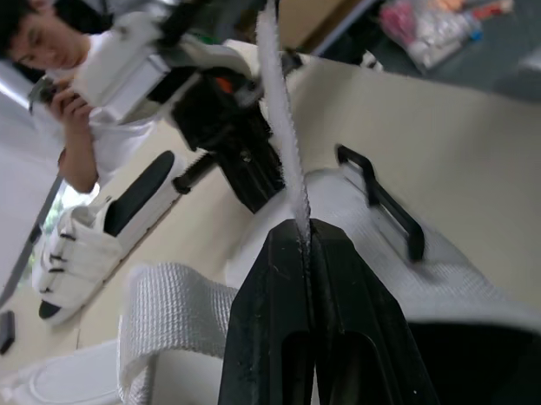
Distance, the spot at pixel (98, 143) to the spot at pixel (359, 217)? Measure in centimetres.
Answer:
about 87.9cm
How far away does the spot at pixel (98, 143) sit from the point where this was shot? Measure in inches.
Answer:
about 33.9in
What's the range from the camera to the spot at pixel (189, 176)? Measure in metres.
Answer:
about 0.219m
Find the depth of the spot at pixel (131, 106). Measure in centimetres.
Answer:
about 15.2cm
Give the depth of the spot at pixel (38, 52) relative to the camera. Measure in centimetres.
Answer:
about 83.9cm
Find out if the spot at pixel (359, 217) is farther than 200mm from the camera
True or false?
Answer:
false
